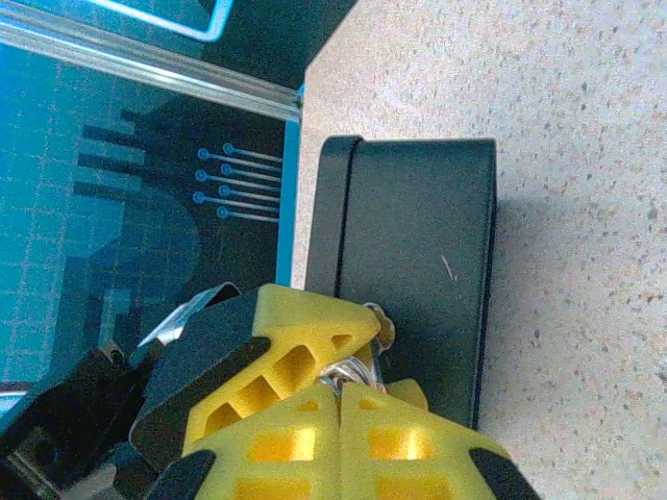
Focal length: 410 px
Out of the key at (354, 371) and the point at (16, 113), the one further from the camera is the point at (16, 113).
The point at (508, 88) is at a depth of 28 cm.
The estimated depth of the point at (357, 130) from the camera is 47 cm.
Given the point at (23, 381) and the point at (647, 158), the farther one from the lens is the point at (23, 381).
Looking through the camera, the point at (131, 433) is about 9 cm away.
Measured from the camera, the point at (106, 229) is 58 cm away.
